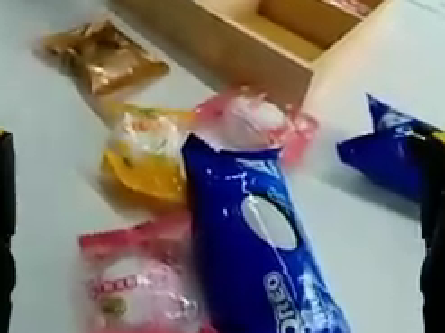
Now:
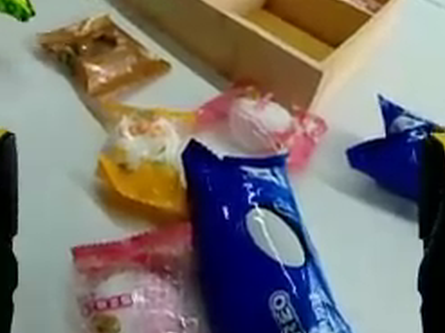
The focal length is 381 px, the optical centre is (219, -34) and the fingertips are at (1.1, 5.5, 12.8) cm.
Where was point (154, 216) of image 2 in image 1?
[156, 207]
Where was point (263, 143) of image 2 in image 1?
[258, 138]
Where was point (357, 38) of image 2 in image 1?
[347, 41]
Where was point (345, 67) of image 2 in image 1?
[335, 68]
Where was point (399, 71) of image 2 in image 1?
[388, 72]
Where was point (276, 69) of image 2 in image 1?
[269, 70]
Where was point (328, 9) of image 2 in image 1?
[320, 14]
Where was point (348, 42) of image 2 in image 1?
[338, 44]
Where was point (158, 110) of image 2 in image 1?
[159, 108]
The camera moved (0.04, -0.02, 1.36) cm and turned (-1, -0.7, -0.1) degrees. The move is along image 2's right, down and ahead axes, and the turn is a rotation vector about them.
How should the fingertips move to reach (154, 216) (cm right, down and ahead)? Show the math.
Match in image 1: (156, 207)
Lens distortion: too large to triangulate
Estimated depth ≈ 14.2 cm
Right of the camera ≈ -3.0 cm
Down from the camera ≈ 11.3 cm
From the fingertips = (right, down, depth) - fingertips = (-3.0, 11.3, 14.2) - (1.1, 5.5, 12.8) = (-4.1, 5.8, 1.4) cm
Between the fingers? no
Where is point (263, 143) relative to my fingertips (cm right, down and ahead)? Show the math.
Match in image 1: (258, 138)
Lens distortion: large, but it mostly cancels out here
Without the rotation = (258, 138) rotated by (1, 0.7, 0.1) degrees = (262, 130)
Disparity in y = 130 - 143 = -13 px
Pixels from centre = 130 - (-34) = 164 px
Depth = (focal length · move down - pixels from centre · move ahead) / disparity = (381 · (-0.02) - 164 · 1.36) / (-13) = (-7.62 - 223.04) / (-13) = -230.66 / (-13) = 17.7 cm
Right of the camera ≈ 2.2 cm
Down from the camera ≈ 8.9 cm
From the fingertips = (right, down, depth) - fingertips = (2.2, 8.9, 17.7) - (1.1, 5.5, 12.8) = (1.1, 3.4, 4.9) cm
Between the fingers? no
